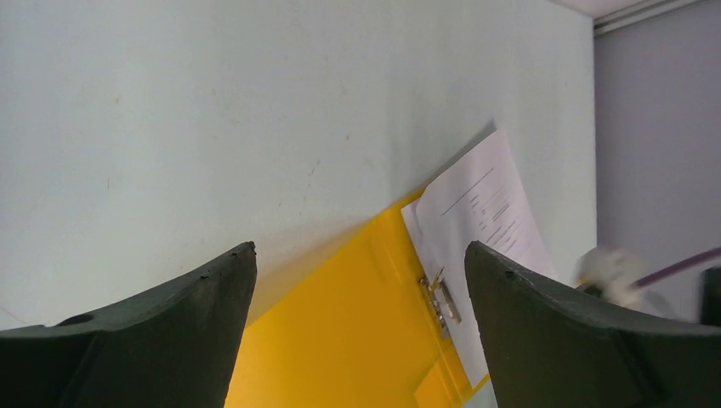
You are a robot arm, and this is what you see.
The folder at pixel [340, 340] is how far from the camera? Roughly is fine. Say it as you would aloud. Four hundred four millimetres.
How far into the scene is pixel [246, 27], counting from the camera? Roughly is fine. Say it as you would aloud. Three hundred forty-three millimetres.
Say the depth of pixel [574, 388]. Roughly is fine. Say it as you would aloud. Seventy-three millimetres.
nearer the camera? pixel [519, 298] or pixel [39, 38] Pixel [519, 298].
